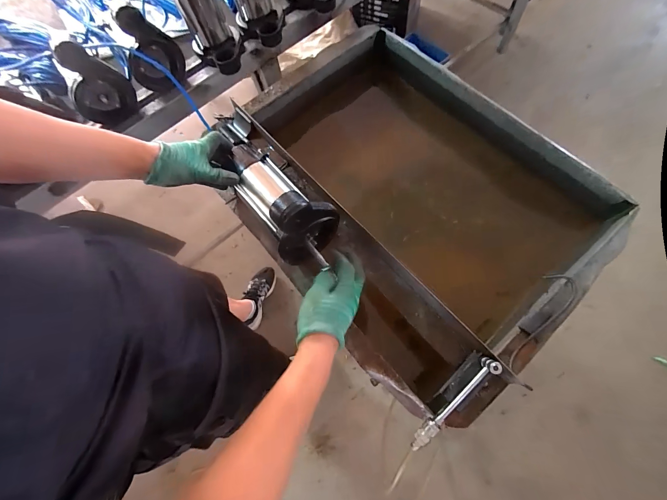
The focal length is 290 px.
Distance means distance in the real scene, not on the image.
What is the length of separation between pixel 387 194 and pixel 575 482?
113.4cm

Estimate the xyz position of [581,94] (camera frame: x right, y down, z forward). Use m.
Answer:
(1.385, -0.869, 1.614)

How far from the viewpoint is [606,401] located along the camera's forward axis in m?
1.109

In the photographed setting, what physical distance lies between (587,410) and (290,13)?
63.69 inches

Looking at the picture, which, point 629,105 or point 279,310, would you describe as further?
point 629,105

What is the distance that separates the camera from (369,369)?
1.554ft

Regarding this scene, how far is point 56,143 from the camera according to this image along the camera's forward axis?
352mm

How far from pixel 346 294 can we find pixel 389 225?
0.403 metres

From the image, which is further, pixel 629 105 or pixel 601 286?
pixel 629 105

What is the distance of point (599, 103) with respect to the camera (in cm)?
158.0

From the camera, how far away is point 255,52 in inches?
30.05

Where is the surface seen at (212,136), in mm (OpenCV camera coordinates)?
(-211, -197, 507)

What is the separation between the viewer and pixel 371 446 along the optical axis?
108.4 centimetres

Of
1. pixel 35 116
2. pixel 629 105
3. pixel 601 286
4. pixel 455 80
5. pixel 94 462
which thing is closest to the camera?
pixel 94 462

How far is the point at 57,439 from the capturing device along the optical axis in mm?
244

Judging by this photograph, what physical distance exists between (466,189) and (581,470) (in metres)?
1.026

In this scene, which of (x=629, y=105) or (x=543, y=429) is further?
(x=629, y=105)

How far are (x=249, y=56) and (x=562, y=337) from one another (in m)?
1.416

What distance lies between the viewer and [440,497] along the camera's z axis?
1.035m

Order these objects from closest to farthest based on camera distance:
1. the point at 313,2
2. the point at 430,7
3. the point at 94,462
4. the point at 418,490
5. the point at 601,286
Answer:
the point at 94,462 → the point at 313,2 → the point at 418,490 → the point at 601,286 → the point at 430,7

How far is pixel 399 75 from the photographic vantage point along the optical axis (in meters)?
0.768

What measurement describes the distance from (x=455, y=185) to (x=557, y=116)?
1495mm

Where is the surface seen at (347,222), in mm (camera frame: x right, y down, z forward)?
(26, -53, 561)
